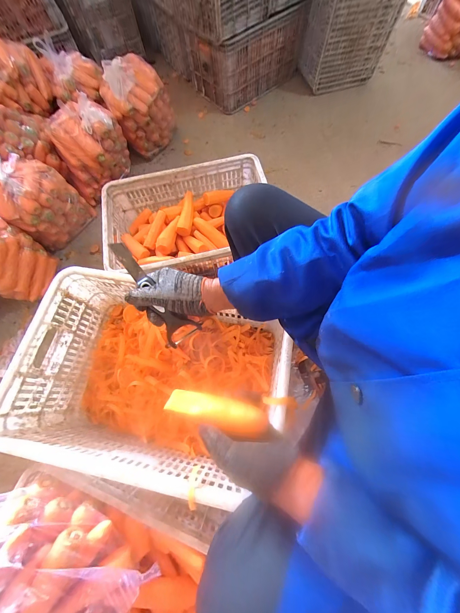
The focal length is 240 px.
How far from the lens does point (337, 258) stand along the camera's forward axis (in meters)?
0.309

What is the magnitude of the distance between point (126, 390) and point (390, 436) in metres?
0.707

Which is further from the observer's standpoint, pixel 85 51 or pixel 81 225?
pixel 85 51

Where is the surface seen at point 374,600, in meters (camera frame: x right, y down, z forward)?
(0.137, 0.278, 0.224)

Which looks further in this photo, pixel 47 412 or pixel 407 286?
pixel 47 412

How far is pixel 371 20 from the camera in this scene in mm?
1090

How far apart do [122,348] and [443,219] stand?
0.798 meters

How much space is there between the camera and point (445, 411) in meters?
0.170

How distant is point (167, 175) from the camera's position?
0.799 meters

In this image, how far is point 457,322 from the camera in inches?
6.40

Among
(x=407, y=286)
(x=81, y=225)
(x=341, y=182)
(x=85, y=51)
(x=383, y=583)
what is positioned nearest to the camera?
(x=407, y=286)

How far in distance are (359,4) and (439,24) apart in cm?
67.0

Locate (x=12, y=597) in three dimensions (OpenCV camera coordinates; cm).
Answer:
(-28.0, 37.5, 30.5)

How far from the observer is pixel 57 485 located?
479 mm

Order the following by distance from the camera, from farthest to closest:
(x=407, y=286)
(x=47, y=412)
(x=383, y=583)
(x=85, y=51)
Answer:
(x=85, y=51)
(x=47, y=412)
(x=383, y=583)
(x=407, y=286)

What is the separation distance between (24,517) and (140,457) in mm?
200

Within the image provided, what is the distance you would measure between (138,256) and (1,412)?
515 mm

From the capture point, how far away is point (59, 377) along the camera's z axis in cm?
66.0

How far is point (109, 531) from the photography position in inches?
16.83

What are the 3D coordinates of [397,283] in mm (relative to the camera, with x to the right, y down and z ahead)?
(139, -20, 197)

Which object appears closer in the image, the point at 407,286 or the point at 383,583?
the point at 407,286

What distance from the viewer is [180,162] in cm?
124.9

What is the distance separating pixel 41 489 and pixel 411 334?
0.674 meters
